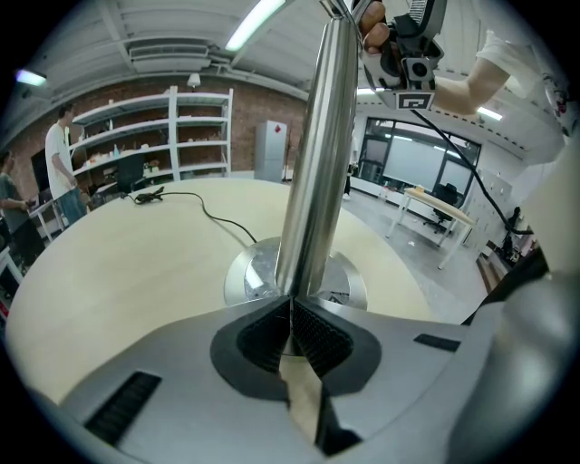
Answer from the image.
Question: Which lies at a shorter distance from the camera: the point at (378, 155) or the point at (246, 129)? Tell me briefly.
Answer: The closer one is the point at (246, 129).

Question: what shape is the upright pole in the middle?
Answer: It's a long, straight cylinder.

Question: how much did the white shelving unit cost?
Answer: Can't tell from a photo.

Question: Which would the camera see as farther away: the point at (256, 188) or the point at (295, 127)? Tell me briefly.
Answer: The farther one is the point at (295, 127).

Question: Pick the nearer of the point at (277, 155) and the upright lamp pole at (317, 163). Tell me briefly.
Answer: Closer: the upright lamp pole at (317, 163)

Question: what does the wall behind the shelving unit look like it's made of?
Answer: It looks like it's made of brick.

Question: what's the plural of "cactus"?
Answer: The plural is "cacti", though "cactuses" is also accepted.

Question: For this image, determine the depth of the point at (353, 224). Round it. Tell me briefly.
Answer: Around 0.3 meters.

